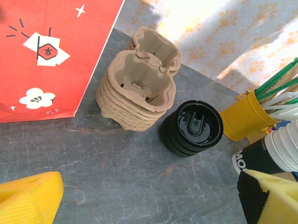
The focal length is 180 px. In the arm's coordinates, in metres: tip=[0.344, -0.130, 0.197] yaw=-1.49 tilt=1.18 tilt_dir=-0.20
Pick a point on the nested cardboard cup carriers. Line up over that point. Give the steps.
Nested cardboard cup carriers: at (140, 88)
Going straight down, the gripper lands at: (67, 220)
Error right in the image ≈ 0.059 m
Error up in the image ≈ 0.193 m
Image right, in the arm's axes = (cos(yaw), sin(yaw)) = (cos(-1.49), sin(-1.49)) = (0.081, -0.997)
Image up, in the arm's axes = (-sin(yaw), cos(yaw)) = (0.997, 0.081)
Move = error right * image right + error up * image up = 0.059 * (0.081, -0.997) + 0.193 * (0.997, 0.081) = (0.197, -0.043) m
Target = tip + move = (0.344, -0.130) + (0.197, -0.043) = (0.541, -0.173) m
Distance to move = sqrt(0.197^2 + (-0.043)^2) = 0.202 m
Lined up before moving (within 0.02 m)? 0.202 >= 0.02, so no
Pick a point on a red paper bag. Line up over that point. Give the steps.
Red paper bag: at (41, 51)
Going straight down, the gripper lands at: (67, 220)
Error right in the image ≈ -0.081 m
Error up in the image ≈ 0.116 m
Image right, in the arm's axes = (cos(yaw), sin(yaw)) = (cos(-1.49), sin(-1.49)) = (0.081, -0.997)
Image up, in the arm's axes = (-sin(yaw), cos(yaw)) = (0.997, 0.081)
Move = error right * image right + error up * image up = -0.081 * (0.081, -0.997) + 0.116 * (0.997, 0.081) = (0.109, 0.090) m
Target = tip + move = (0.344, -0.130) + (0.109, 0.090) = (0.453, -0.040) m
Distance to move = sqrt(0.109^2 + 0.090^2) = 0.141 m
Lined up before moving (within 0.02 m)? 0.141 >= 0.02, so no
